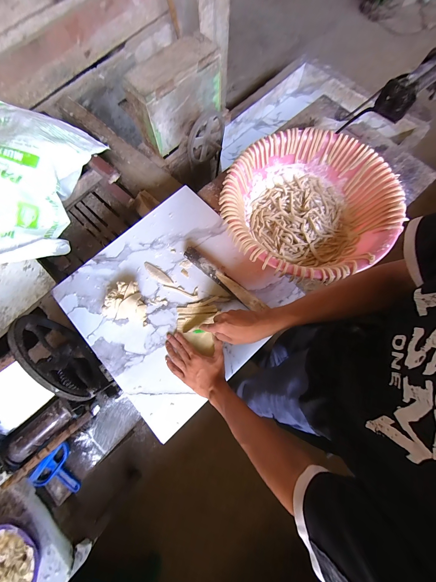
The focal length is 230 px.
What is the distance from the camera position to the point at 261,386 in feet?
2.375

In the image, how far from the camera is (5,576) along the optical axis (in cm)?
61.2

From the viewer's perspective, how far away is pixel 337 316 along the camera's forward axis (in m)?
0.392

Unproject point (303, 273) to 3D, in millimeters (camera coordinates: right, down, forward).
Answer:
(189, -39, 504)

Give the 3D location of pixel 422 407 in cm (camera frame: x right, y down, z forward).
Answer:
(21.7, 12.4, 24.3)

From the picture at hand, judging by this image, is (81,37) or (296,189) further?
(81,37)

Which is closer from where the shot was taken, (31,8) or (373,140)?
(373,140)

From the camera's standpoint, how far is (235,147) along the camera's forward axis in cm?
183.0

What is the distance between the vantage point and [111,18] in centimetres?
115.7

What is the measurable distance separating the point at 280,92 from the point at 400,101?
177.4cm

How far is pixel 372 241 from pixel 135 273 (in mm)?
616

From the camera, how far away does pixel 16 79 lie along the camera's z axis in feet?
3.503

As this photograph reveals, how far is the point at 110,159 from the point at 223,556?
2220 millimetres

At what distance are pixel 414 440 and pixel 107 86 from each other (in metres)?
1.870

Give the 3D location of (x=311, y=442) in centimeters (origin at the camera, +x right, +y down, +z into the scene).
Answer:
(20.9, 33.7, 50.8)

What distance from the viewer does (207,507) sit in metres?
1.305

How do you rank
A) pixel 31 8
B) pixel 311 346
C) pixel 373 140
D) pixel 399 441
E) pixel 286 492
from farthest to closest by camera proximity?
1. pixel 31 8
2. pixel 373 140
3. pixel 311 346
4. pixel 286 492
5. pixel 399 441

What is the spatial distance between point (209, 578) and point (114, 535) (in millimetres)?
561

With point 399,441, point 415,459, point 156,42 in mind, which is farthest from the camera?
point 156,42

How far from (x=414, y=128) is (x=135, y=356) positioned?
2.259m

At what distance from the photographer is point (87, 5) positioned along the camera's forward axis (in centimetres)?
106.2

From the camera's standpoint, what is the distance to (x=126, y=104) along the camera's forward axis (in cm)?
87.4

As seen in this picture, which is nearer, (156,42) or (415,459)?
(415,459)
